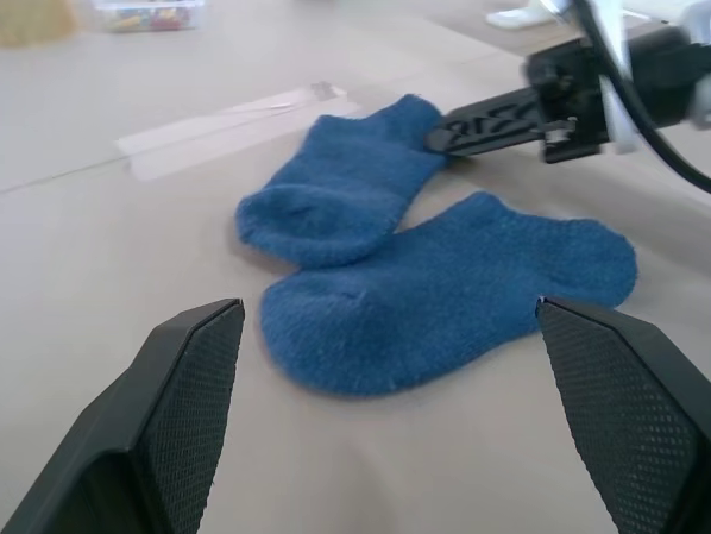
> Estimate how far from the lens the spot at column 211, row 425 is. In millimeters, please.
79 mm
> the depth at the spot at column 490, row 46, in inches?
19.4 in
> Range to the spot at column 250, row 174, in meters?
0.284 m
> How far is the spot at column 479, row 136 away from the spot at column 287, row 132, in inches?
5.2 in
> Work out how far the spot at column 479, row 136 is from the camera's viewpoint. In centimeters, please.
27.7 cm
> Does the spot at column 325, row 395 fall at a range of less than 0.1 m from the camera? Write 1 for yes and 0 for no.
0
